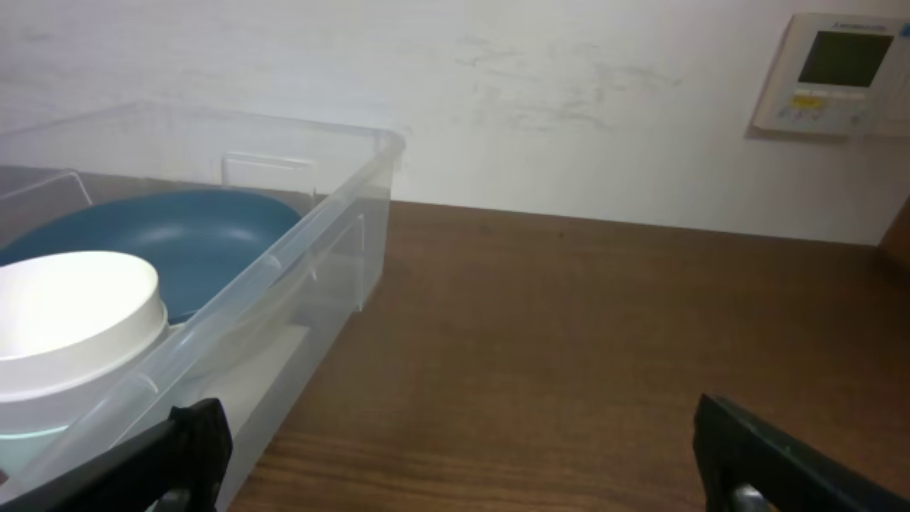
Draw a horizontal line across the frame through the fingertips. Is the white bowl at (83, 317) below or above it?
The white bowl at (83, 317) appears above the fingertips in the frame.
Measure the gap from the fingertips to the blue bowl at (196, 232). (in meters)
It measures 0.404 m.
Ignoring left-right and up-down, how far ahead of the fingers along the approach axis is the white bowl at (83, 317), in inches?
Around 3.0 in forward.
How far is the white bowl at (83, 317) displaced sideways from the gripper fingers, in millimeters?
Best guess: 142 mm left.
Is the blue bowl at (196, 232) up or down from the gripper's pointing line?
It's down in the gripper's frame.
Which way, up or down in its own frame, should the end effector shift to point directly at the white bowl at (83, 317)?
Go down.
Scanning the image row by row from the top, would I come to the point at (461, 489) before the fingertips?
No.
